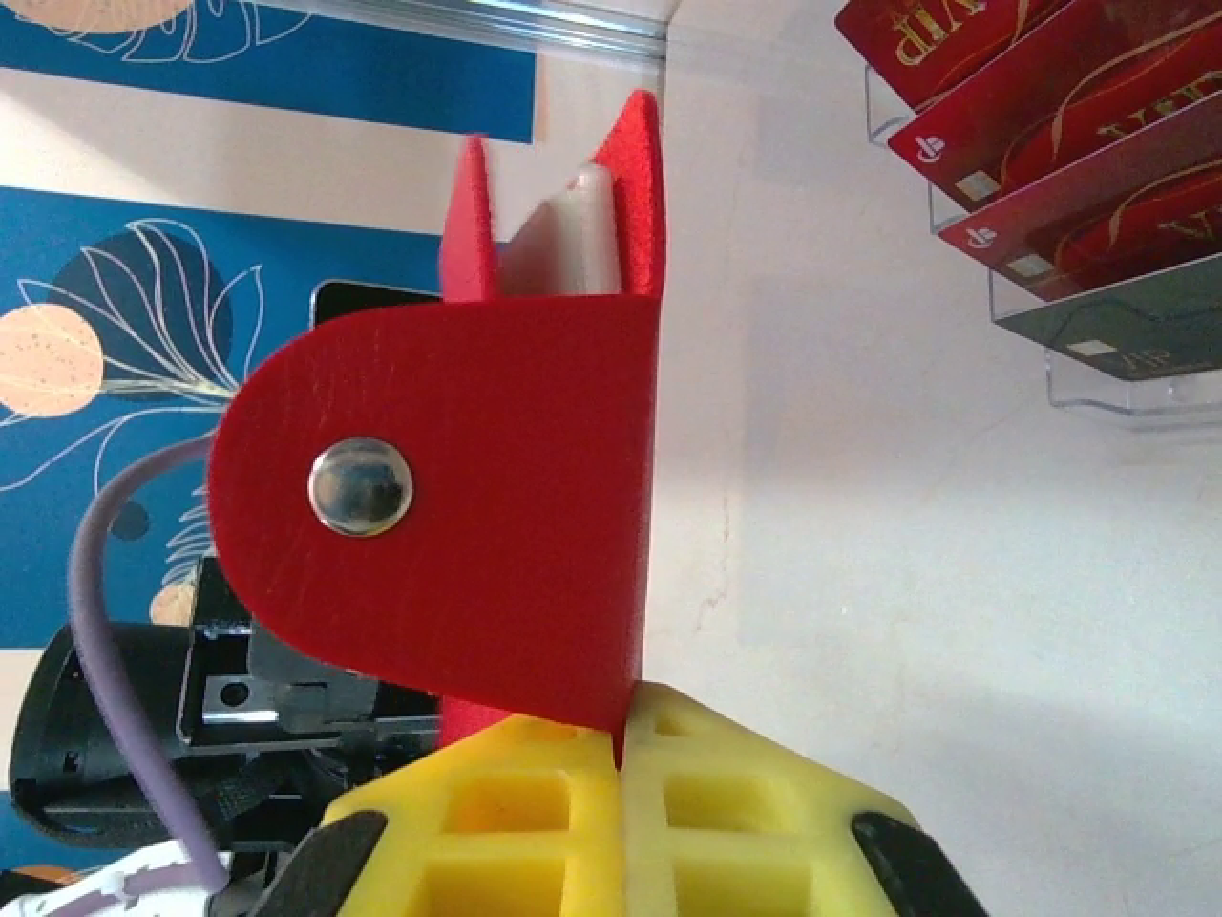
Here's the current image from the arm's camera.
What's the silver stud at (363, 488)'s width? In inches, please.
about 0.4 in
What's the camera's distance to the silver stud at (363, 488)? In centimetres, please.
about 7.6 cm
